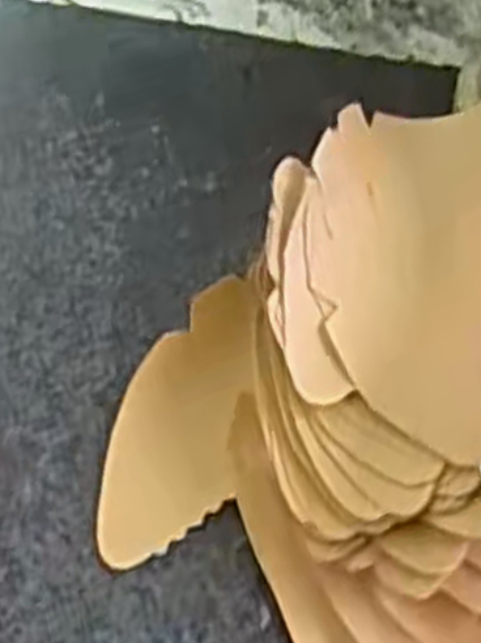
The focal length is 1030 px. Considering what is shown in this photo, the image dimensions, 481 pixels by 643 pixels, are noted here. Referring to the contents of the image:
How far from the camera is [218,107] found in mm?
421

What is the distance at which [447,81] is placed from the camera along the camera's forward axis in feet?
1.455

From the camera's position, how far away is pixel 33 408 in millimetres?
344

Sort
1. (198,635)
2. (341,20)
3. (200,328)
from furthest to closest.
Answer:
1. (341,20)
2. (200,328)
3. (198,635)

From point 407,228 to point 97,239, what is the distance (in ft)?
0.372

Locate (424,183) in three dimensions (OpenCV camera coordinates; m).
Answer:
(0.067, -0.051, 0.379)

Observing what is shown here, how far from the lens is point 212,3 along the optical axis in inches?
18.95

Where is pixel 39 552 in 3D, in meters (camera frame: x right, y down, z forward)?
(-0.061, 0.069, 0.320)

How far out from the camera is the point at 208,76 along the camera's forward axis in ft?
1.406

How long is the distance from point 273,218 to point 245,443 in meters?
0.073

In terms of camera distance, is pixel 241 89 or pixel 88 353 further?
pixel 241 89

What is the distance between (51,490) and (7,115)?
15.7cm

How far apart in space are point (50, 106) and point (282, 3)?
0.470 ft

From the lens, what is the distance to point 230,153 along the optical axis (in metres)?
0.409

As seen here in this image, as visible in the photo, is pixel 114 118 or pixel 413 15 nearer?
pixel 114 118

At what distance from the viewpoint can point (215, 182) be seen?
0.404 metres

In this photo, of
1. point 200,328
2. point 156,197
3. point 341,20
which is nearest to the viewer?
point 200,328

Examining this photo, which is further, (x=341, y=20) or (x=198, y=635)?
(x=341, y=20)

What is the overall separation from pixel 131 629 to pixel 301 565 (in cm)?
5.4

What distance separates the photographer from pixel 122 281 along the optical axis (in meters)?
0.374

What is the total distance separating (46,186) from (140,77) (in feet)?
0.231

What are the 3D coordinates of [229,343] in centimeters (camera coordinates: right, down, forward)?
(-0.4, 0.7, 34.5)

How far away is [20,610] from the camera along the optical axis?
311 millimetres
